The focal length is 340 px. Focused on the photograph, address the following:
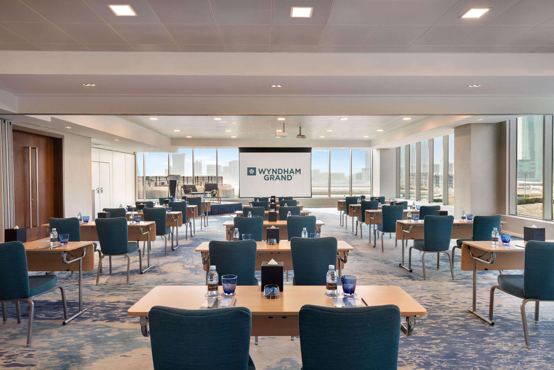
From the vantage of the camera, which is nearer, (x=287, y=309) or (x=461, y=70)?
(x=287, y=309)

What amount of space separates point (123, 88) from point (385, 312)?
538 cm

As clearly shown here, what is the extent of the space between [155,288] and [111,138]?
9019mm

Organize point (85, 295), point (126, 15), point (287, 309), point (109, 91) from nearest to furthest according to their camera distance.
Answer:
point (287, 309) < point (126, 15) < point (85, 295) < point (109, 91)

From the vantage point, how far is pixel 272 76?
15.9ft

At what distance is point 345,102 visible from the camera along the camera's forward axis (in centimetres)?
619

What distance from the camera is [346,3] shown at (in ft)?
11.5

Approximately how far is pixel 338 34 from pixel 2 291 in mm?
4408

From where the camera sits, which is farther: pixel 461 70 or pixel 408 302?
pixel 461 70

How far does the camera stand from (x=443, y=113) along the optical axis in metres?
6.31

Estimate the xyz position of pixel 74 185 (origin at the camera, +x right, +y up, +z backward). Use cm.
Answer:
(-577, -1, -974)

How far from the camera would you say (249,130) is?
12.0 metres

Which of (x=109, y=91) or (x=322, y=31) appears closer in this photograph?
(x=322, y=31)

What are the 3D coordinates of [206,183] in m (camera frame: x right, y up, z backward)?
(-3.38, 0.09, -16.36)

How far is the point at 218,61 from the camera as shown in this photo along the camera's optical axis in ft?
15.8

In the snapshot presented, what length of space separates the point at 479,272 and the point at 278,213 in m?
3.81

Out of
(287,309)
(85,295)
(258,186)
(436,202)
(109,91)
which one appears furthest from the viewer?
(258,186)

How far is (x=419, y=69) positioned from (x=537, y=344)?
11.7ft

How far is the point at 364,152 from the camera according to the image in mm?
17172

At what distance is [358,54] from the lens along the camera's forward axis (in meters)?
4.86

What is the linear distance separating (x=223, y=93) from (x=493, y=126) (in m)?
7.19

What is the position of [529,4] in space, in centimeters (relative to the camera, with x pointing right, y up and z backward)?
(260, 186, -352)

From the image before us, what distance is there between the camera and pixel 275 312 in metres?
2.02
